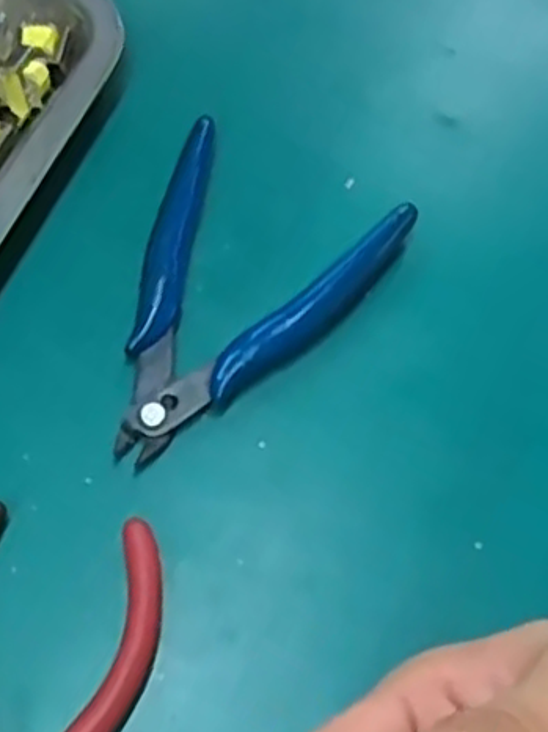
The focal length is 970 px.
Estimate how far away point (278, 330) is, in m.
0.300
